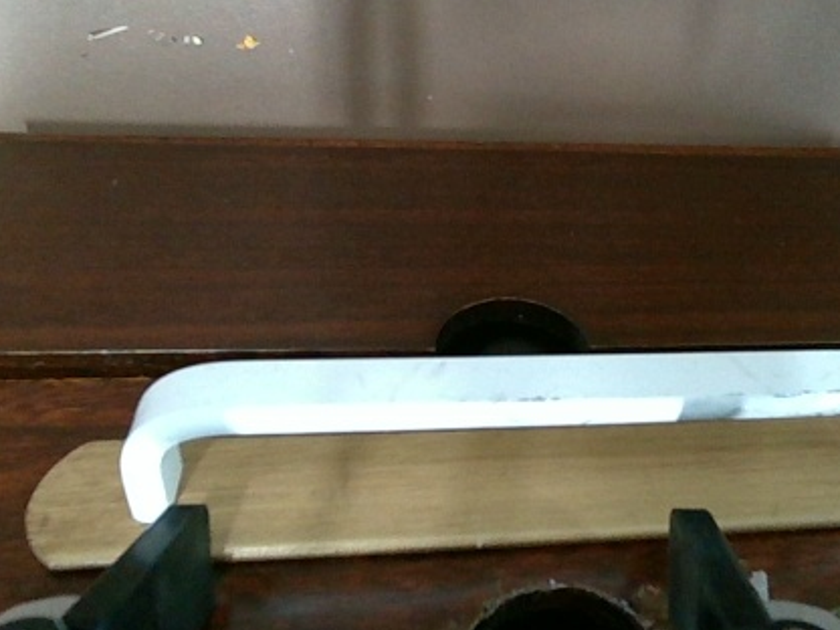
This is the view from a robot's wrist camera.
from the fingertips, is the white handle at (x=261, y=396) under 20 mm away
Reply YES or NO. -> NO
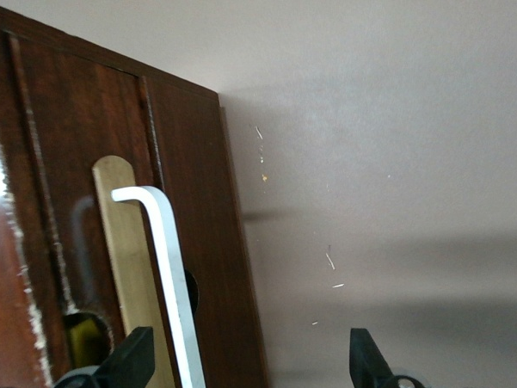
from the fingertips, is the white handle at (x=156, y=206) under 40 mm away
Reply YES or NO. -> NO
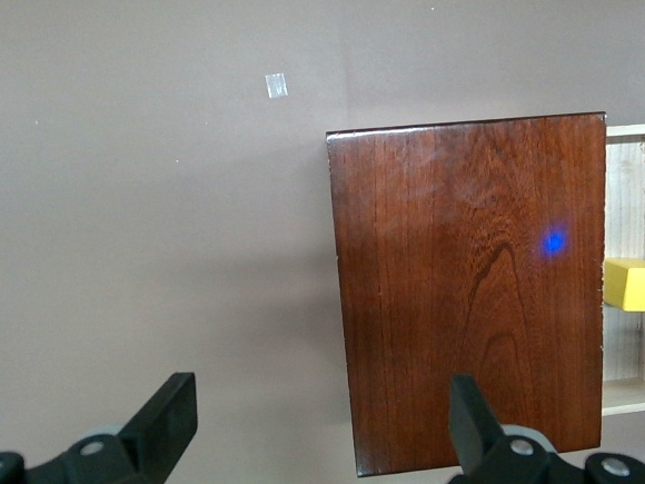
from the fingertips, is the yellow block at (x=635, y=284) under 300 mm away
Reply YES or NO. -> NO
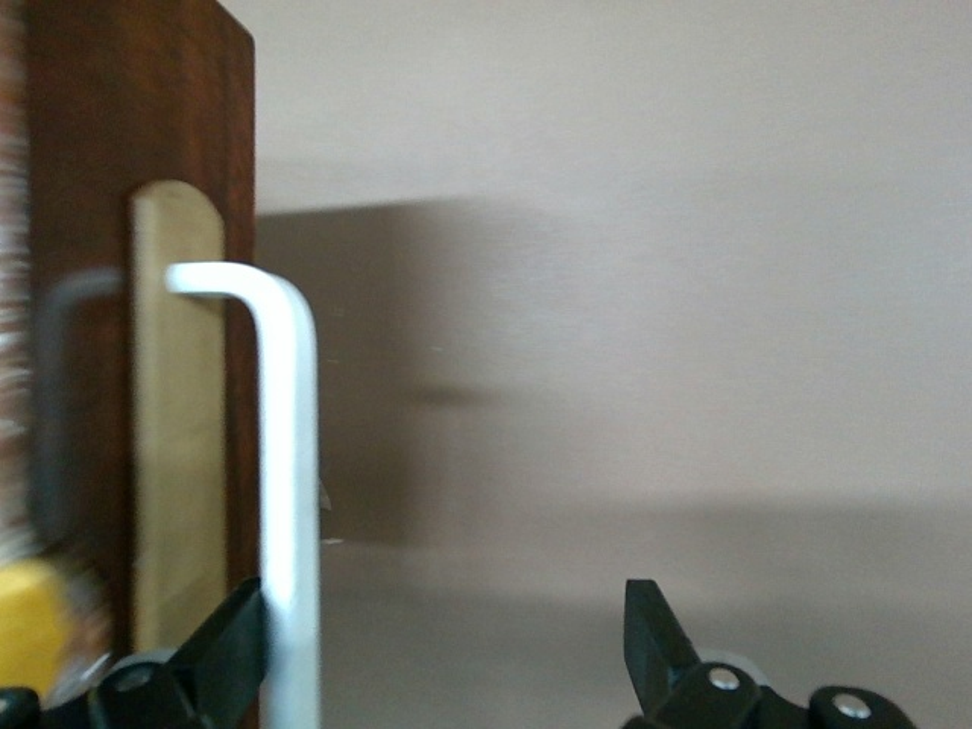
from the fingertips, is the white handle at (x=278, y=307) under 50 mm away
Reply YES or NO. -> NO
